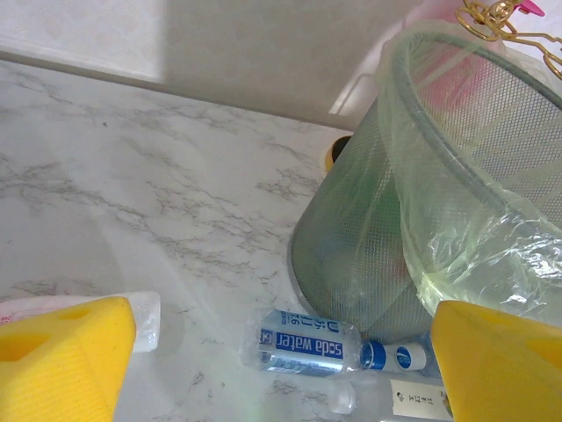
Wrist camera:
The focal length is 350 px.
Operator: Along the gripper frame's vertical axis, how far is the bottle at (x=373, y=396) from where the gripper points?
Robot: 27.0 centimeters down
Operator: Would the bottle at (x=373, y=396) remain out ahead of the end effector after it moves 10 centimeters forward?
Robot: yes
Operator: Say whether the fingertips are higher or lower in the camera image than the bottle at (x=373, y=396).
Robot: higher
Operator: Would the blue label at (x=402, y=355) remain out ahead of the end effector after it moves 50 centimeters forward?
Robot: no
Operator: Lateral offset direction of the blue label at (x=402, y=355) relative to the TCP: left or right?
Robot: right
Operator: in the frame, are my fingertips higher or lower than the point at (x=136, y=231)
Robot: lower
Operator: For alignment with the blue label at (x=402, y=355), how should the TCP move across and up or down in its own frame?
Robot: 14.1 centimeters to the right, 27.7 centimeters down
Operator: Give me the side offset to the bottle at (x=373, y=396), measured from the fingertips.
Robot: 9.4 centimeters to the right
